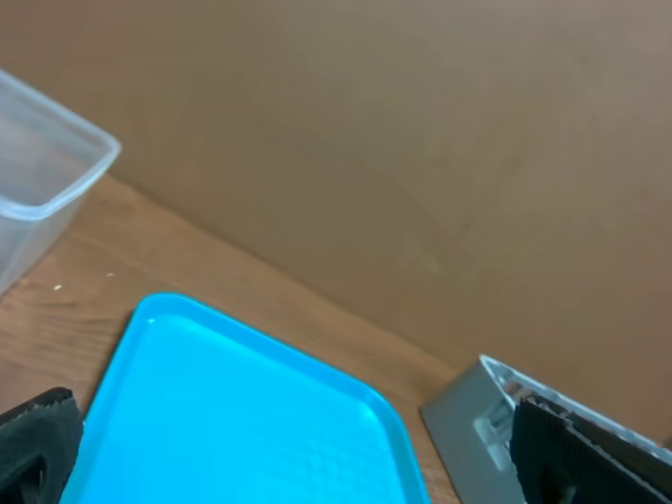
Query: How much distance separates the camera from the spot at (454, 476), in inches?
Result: 19.6
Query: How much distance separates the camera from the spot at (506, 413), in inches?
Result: 19.3
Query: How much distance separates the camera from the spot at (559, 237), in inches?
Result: 27.1
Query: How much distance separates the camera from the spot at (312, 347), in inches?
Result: 20.9
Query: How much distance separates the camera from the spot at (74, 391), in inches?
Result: 11.4
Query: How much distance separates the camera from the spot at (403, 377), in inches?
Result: 24.3
